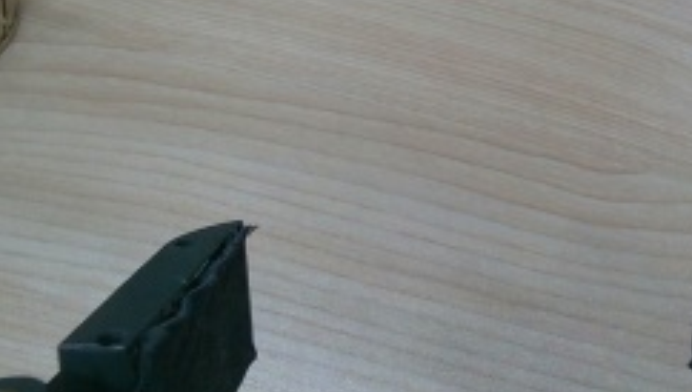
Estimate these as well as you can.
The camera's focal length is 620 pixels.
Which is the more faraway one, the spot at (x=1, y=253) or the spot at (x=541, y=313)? the spot at (x=1, y=253)
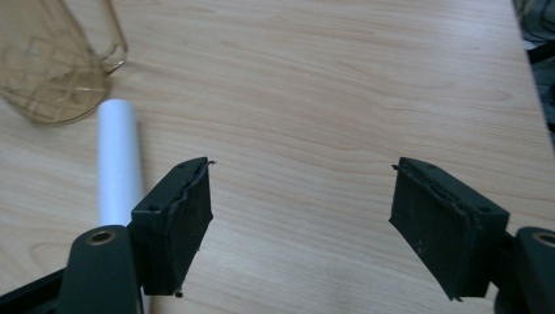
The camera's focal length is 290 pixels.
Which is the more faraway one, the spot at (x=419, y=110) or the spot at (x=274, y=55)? the spot at (x=274, y=55)
